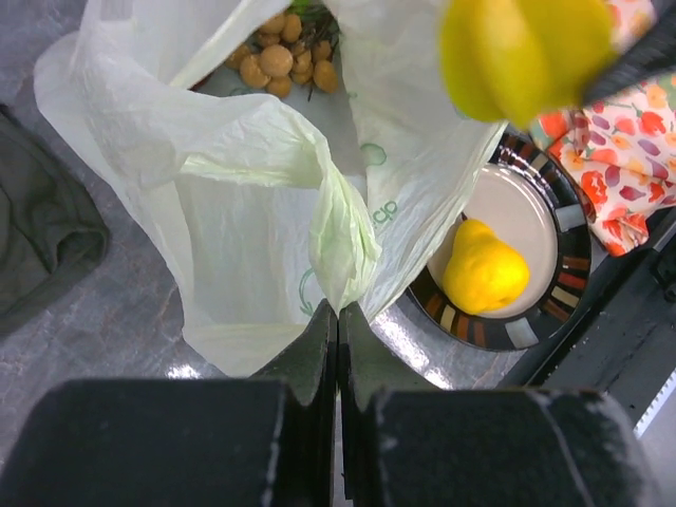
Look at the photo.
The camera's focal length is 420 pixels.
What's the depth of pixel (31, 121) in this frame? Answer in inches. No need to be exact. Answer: 13 in
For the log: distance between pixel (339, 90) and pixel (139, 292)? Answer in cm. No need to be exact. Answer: 26 cm
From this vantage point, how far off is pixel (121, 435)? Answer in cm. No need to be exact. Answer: 3 cm
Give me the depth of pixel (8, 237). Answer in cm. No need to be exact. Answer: 30 cm
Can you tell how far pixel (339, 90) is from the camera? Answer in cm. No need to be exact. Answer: 41 cm
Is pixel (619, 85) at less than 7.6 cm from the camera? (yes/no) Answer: no
